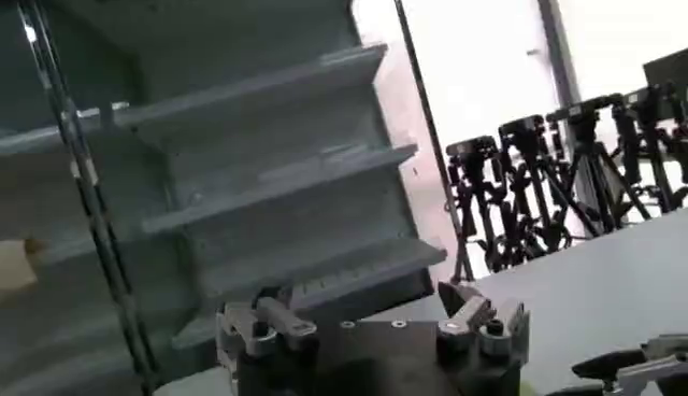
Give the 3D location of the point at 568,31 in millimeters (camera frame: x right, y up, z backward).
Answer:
(1182, 904, -1865)

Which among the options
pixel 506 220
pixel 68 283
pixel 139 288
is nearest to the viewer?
pixel 139 288

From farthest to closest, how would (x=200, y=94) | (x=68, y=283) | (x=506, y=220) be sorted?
(x=68, y=283) > (x=506, y=220) > (x=200, y=94)

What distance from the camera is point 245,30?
1.462 meters

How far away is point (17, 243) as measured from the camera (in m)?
1.011

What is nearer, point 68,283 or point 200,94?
point 200,94

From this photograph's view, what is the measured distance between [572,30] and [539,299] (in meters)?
1.931

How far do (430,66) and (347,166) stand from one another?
35.88 inches

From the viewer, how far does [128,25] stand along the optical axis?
1.232m

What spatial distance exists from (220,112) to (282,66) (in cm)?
38.2

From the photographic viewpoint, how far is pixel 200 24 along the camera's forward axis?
4.475 ft

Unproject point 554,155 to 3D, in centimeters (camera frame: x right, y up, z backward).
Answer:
(96.2, 21.6, -162.3)

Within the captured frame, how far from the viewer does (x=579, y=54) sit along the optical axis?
188.1 cm

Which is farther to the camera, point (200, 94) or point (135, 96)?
point (135, 96)

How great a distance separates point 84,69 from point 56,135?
0.771ft

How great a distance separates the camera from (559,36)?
5.946 ft

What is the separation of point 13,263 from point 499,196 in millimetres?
1521

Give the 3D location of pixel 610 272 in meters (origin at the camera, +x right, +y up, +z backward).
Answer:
(0.422, -0.112, -0.560)

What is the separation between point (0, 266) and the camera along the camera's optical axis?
3.275 ft

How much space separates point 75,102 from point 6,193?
0.721m

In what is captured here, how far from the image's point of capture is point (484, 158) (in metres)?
1.285

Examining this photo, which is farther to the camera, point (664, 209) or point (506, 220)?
point (664, 209)

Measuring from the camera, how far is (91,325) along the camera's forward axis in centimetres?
135.2
